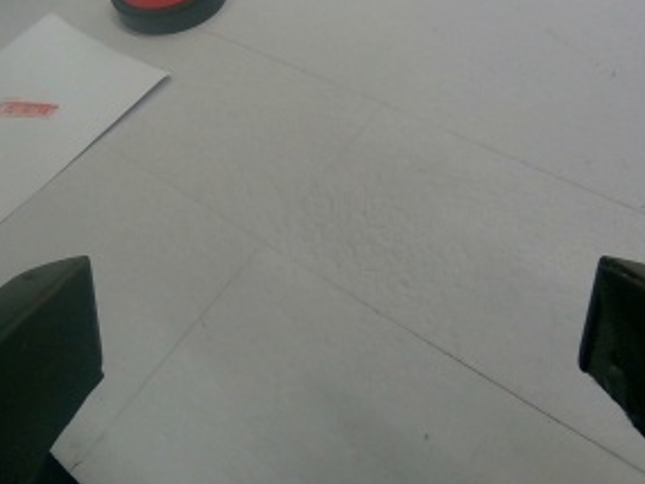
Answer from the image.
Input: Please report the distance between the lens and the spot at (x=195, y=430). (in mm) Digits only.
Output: 165
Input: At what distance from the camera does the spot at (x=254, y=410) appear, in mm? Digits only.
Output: 168
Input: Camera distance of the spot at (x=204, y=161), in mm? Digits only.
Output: 227
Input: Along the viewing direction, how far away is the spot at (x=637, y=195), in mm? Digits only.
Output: 202
